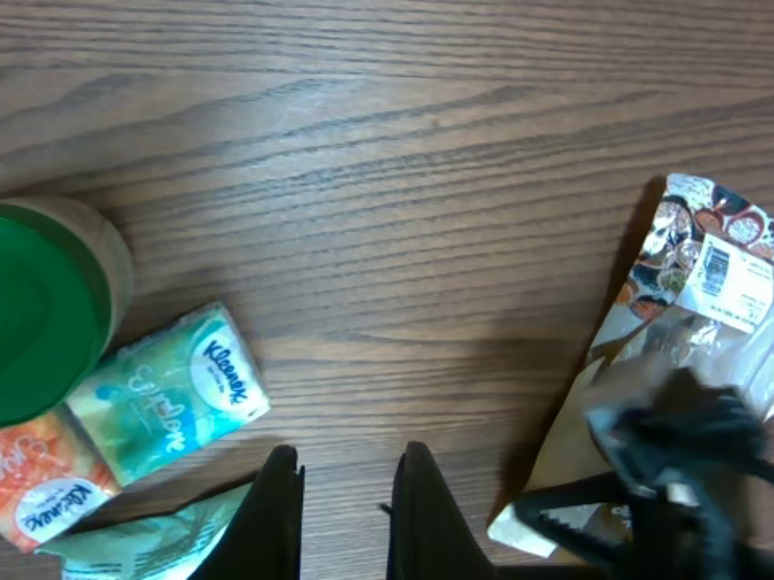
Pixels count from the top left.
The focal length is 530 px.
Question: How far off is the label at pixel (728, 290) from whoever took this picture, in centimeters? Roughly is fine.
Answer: 27 cm

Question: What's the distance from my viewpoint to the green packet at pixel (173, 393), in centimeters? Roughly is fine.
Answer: 22 cm

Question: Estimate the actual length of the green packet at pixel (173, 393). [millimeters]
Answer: 76 mm

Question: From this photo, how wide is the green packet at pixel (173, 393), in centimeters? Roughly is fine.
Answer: 5 cm

